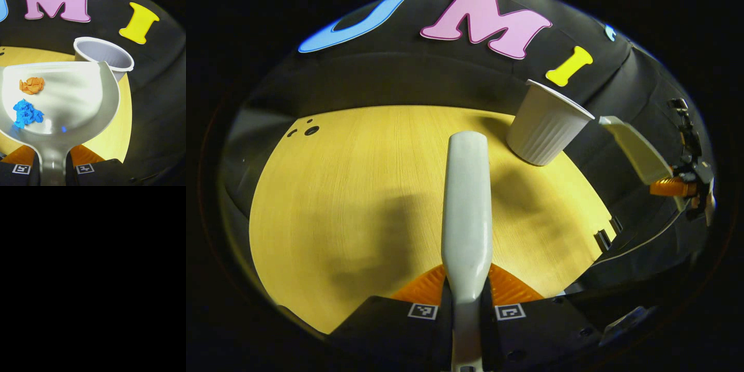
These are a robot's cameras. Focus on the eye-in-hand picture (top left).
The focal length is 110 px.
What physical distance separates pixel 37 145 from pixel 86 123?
81 millimetres

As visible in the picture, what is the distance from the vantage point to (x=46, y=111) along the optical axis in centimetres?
14.7

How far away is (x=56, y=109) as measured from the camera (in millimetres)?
154

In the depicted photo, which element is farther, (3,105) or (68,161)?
(3,105)

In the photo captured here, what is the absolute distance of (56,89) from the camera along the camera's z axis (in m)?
0.165

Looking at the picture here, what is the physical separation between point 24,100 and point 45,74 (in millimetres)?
64

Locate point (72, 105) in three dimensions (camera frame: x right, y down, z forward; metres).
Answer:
(-0.034, 0.023, 0.164)

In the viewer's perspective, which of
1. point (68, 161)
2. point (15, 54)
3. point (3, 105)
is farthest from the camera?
point (15, 54)

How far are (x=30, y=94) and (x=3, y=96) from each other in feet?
0.165

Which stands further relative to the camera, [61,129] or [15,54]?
[15,54]

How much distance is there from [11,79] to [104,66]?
17.3 cm

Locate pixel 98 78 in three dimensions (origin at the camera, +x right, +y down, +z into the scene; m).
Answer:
(0.011, -0.030, 0.191)

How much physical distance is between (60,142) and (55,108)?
2.52 inches

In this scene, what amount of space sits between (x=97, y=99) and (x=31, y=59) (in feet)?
1.517

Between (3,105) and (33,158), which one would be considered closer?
(33,158)

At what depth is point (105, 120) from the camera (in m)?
0.140

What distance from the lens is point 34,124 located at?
131 millimetres

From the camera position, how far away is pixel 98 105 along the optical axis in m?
0.173

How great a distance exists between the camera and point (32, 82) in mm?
148

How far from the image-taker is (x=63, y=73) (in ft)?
0.564

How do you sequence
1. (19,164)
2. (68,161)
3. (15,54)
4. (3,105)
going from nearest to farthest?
(19,164)
(68,161)
(3,105)
(15,54)

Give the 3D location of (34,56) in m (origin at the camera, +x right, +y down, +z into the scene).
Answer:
(-0.295, -0.234, 0.459)

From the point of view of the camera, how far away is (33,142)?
0.099 m
